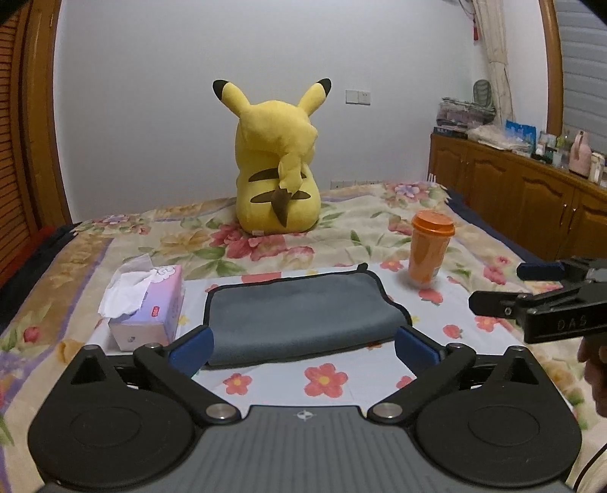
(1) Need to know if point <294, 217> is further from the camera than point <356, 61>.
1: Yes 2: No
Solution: 2
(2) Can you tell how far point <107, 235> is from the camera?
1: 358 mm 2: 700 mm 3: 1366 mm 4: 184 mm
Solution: 2
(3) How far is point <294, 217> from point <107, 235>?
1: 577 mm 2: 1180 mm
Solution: 1
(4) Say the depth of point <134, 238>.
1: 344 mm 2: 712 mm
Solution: 2
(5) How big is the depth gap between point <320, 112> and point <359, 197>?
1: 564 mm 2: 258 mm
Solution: 1
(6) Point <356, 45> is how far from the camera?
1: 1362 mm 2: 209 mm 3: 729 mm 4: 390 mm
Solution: 1
